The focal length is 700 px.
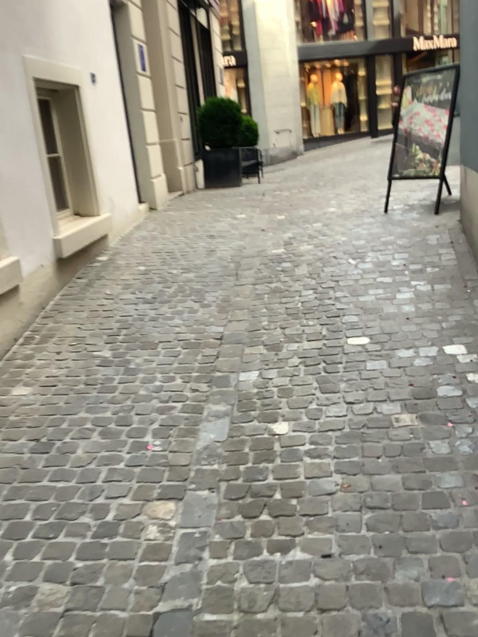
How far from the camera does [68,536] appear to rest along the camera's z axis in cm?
227

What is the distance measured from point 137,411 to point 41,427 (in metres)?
0.41

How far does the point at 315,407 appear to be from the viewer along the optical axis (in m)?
2.93

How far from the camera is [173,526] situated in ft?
7.51

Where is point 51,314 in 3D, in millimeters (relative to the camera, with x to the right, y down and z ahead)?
(-1157, -20, 4309)

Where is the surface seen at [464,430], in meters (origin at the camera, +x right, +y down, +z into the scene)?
(0.84, 0.42, 2.60)

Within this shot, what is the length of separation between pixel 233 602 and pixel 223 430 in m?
0.96

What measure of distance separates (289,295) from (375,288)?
521 mm

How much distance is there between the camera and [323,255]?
4.97m

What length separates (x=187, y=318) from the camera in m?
4.10

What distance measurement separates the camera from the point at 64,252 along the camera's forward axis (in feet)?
16.2

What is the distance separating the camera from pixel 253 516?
7.52ft

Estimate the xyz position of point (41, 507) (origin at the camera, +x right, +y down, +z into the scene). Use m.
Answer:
(-0.69, 0.66, 2.43)

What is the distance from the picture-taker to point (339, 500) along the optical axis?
231cm

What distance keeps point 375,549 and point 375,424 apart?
29.3 inches

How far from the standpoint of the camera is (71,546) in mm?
2226
